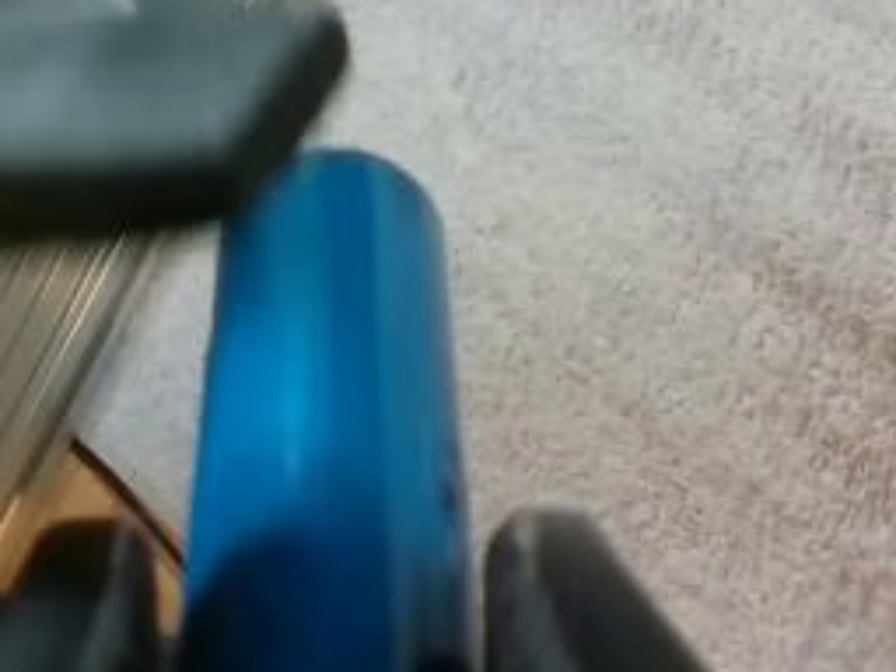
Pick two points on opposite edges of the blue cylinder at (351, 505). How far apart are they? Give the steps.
Physical size ≈ 1.5 cm
Endpoints: (193, 508), (459, 504)
Size in pixels = √((459 - 193)² + (508 - 504)²) = 266 px
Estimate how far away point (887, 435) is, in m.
0.445
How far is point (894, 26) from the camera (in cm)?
47.8
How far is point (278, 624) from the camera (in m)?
0.103
